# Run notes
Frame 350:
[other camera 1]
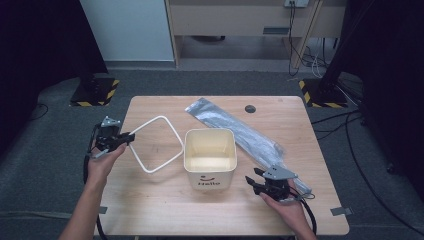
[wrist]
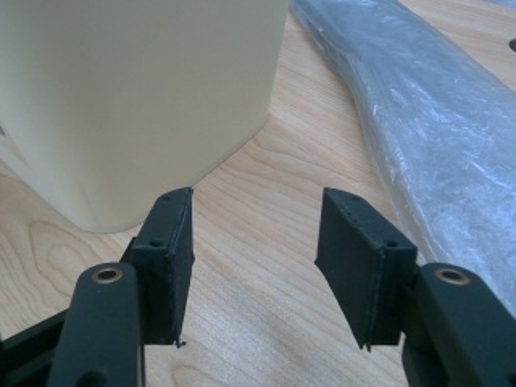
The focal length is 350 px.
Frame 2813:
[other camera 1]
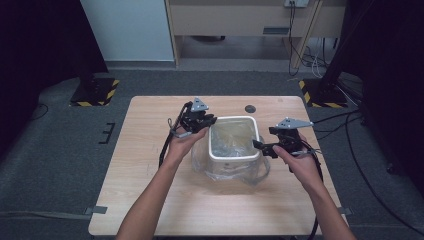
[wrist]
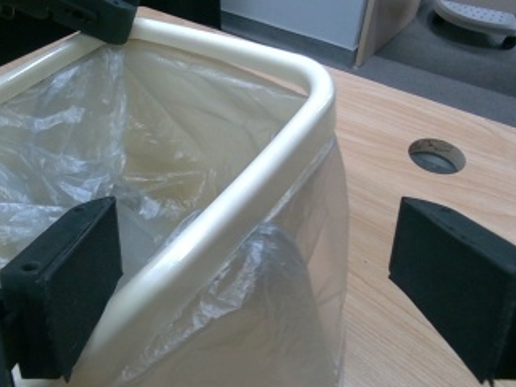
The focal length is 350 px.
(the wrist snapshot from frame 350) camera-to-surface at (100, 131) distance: 0.118m.
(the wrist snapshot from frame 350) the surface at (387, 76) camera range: 0.234m.
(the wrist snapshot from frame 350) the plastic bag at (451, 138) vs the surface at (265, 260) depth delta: 0.046m.
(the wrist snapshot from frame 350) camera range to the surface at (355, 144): 0.217m.
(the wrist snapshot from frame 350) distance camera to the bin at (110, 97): 0.112m.
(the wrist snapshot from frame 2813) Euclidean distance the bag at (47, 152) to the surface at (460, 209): 0.311m.
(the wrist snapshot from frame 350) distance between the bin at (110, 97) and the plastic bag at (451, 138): 0.181m.
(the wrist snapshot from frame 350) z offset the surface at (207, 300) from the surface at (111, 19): 0.046m.
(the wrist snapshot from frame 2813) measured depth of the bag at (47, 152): 0.189m.
